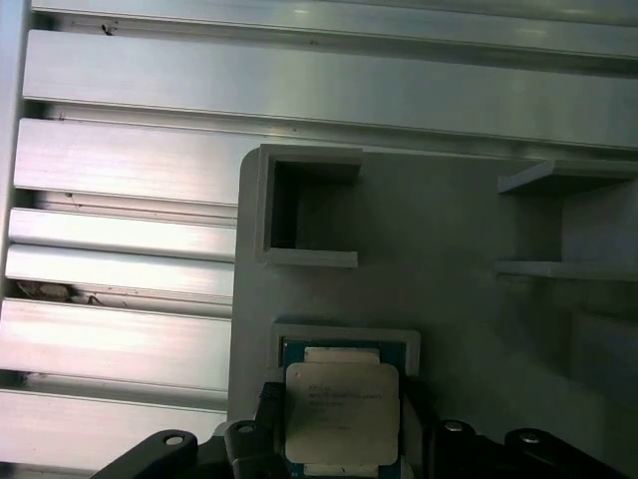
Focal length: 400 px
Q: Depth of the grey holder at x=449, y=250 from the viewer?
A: 6.3 inches
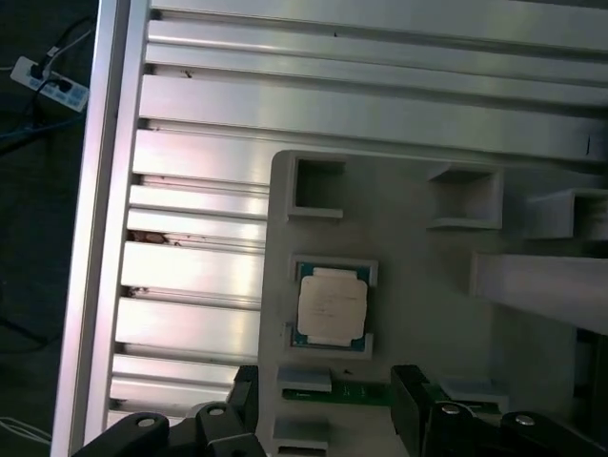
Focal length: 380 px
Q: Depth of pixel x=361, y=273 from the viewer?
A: 9.7 inches
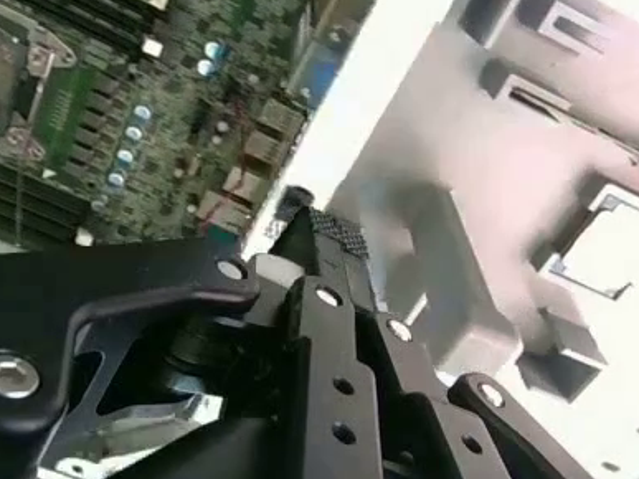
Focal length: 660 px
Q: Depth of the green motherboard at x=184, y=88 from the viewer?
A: 13.2 inches
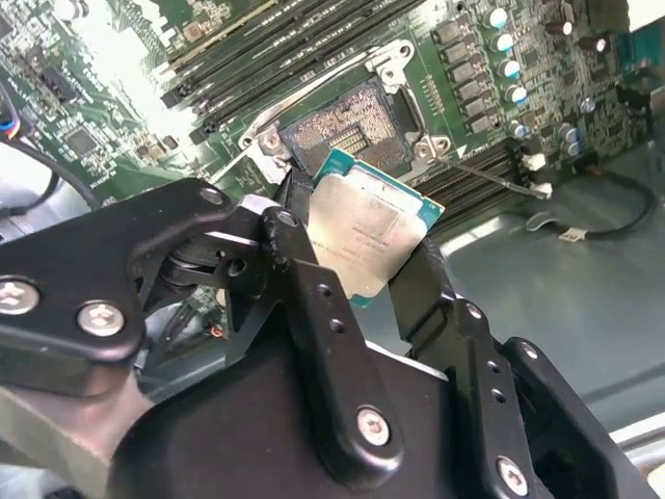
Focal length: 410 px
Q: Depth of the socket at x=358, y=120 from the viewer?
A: 8.7 inches
